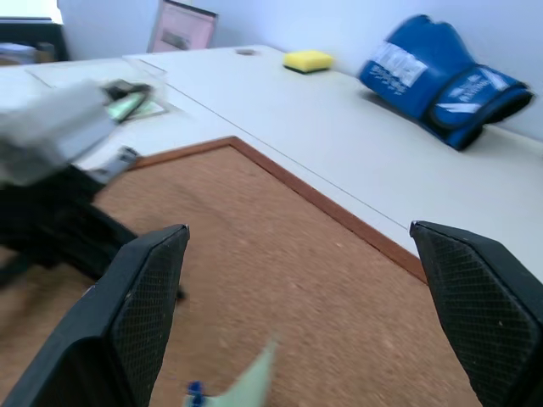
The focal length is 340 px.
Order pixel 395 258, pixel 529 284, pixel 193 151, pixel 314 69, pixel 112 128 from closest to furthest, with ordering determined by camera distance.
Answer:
pixel 529 284, pixel 112 128, pixel 395 258, pixel 193 151, pixel 314 69

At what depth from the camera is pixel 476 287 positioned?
0.071 m

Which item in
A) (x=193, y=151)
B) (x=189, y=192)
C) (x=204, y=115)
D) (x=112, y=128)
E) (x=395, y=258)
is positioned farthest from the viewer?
(x=204, y=115)

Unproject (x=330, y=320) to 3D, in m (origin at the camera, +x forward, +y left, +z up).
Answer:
(0.206, -0.040, -0.072)

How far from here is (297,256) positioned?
0.249 metres

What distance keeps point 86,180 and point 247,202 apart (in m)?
0.142

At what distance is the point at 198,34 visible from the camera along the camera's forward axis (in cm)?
104.6

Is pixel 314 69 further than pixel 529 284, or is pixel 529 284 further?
pixel 314 69

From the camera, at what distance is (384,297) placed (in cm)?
22.5

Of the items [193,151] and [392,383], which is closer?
[392,383]

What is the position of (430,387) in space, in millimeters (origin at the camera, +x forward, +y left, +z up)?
(177, -88, -99)

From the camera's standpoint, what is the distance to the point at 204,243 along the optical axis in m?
0.250

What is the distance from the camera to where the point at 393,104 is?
585 mm

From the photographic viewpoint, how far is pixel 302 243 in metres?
0.261

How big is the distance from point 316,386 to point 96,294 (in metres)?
0.145

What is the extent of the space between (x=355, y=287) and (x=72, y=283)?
0.185 m

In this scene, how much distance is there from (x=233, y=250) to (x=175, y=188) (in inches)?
3.81

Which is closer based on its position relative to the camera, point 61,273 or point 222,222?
point 61,273

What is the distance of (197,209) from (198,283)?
3.23 inches

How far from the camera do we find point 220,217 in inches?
10.96

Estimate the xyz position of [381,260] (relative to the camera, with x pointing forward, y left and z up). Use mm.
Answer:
(254, -88, -44)

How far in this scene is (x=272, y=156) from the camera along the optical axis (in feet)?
1.320

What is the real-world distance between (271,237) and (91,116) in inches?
6.20
